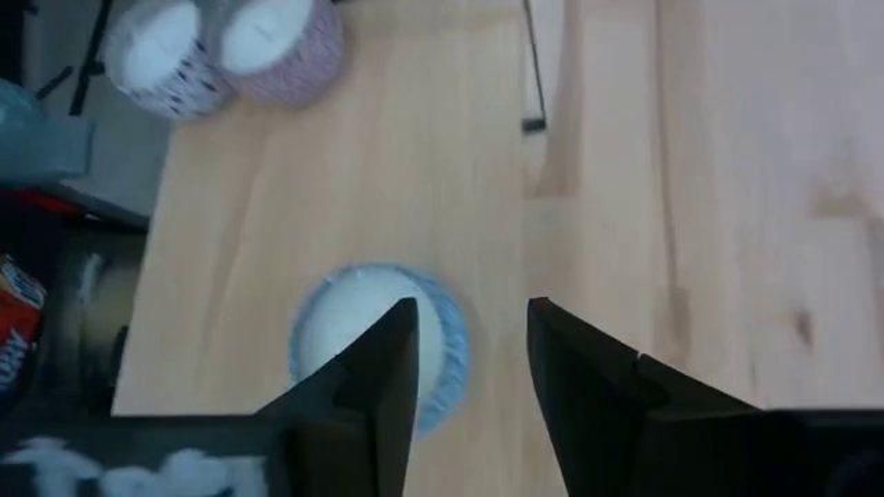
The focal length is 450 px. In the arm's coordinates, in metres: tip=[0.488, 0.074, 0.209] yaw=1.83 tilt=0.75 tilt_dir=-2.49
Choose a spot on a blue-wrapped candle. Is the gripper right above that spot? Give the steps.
Blue-wrapped candle: at (343, 312)
Where the gripper would land: (563, 370)
Offset right in the image: about -0.054 m
Offset up in the image: about 0.010 m
Image right, in the arm's axes = (cos(yaw), sin(yaw)) = (cos(1.83), sin(1.83)) = (-0.256, 0.967)
Image up, in the arm's axes = (-sin(yaw), cos(yaw)) = (-0.967, -0.256)
Move = offset right * image right + offset up * image up = -0.054 * (-0.256, 0.967) + 0.010 * (-0.967, -0.256) = (0.004, -0.055) m
New position = tip + move = (0.488, 0.074) + (0.004, -0.055) = (0.492, 0.019) m
Length of the move = sqrt(0.004^2 + (-0.055)^2) = 0.055 m
Lined up (within 0.02 m)? 0.055 >= 0.02, so no
